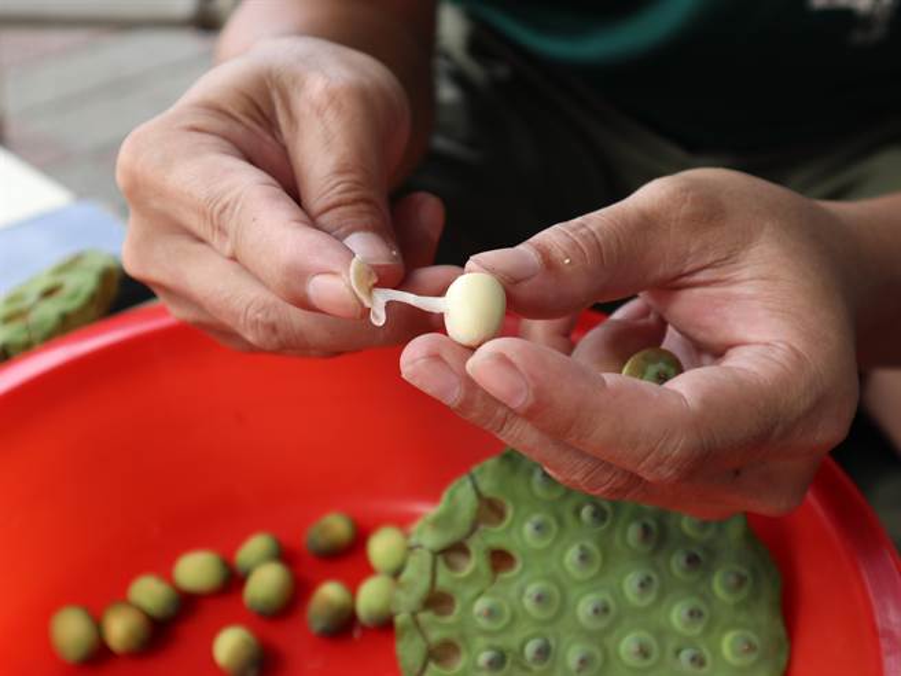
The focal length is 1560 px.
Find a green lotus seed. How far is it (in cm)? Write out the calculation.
Location: (74, 634)
Endpoints: (63, 607), (84, 661)
Size in pixels = √((84 − 63)² + (661 − 607)²) = 58 px
True size ≈ 1.6 cm
Depth = focal length × true size / size in pixels = 1560 × 1.6 / 58 = 43.0 cm
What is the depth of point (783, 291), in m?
0.368
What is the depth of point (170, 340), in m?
0.472
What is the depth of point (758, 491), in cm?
36.7
